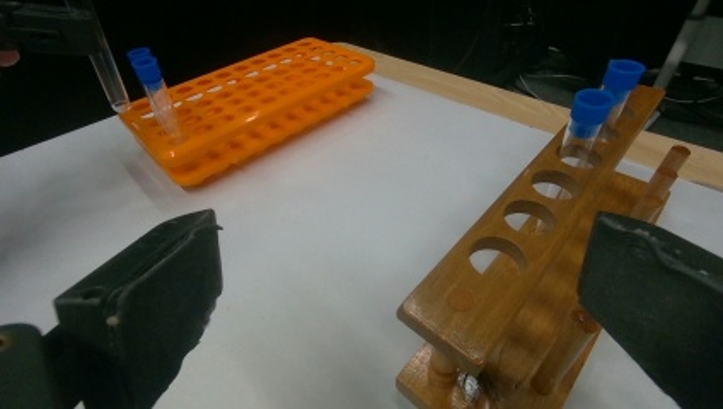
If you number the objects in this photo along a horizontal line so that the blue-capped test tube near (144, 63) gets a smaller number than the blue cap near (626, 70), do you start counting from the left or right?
left
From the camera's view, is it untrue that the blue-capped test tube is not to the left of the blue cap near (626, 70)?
yes
